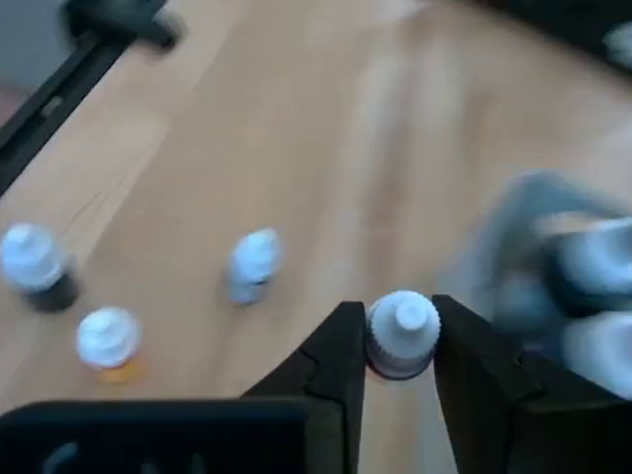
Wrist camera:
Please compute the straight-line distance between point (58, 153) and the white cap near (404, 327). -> approx. 19.3 cm
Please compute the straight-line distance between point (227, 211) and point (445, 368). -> approx. 15.4 cm
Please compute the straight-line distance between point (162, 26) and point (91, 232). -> approx. 13.7 cm
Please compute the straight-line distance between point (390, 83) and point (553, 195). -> approx. 16.3 cm
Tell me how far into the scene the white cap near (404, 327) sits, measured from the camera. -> approx. 8.6 cm
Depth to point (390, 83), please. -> approx. 30.3 cm
